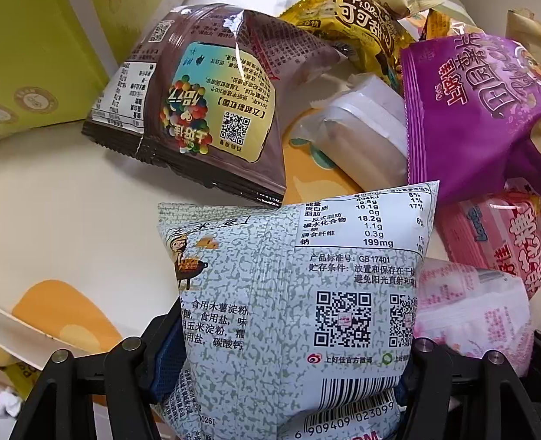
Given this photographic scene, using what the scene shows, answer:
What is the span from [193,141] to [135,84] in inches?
1.60

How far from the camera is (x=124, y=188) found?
12.3 cm

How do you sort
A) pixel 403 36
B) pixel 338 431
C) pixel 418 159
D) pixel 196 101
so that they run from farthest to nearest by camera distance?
pixel 403 36 > pixel 418 159 > pixel 196 101 > pixel 338 431

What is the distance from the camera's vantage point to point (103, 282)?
4.42 inches

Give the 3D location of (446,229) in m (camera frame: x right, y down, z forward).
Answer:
(0.094, 0.005, 0.121)

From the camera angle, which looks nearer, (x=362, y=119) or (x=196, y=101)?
(x=196, y=101)

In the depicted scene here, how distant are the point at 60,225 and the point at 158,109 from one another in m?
0.090

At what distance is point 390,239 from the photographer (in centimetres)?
6.6

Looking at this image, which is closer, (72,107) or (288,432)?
(288,432)

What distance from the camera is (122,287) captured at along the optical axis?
0.112 metres

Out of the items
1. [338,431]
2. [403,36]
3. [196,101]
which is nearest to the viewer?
[338,431]

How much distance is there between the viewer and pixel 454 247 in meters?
0.119

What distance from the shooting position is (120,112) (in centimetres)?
9.8

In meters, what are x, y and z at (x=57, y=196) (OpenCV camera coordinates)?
(-0.127, -0.015, 0.121)

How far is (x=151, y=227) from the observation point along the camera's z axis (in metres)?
0.120

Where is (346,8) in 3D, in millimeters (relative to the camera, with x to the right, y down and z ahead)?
(48, -137, 128)

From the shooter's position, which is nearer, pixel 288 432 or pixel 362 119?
pixel 288 432

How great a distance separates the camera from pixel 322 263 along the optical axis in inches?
2.61

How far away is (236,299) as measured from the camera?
67mm

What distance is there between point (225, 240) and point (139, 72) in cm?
8.6

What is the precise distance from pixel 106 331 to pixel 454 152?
189 mm

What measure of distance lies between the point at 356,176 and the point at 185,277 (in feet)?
0.337

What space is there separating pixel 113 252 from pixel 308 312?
10.3 centimetres
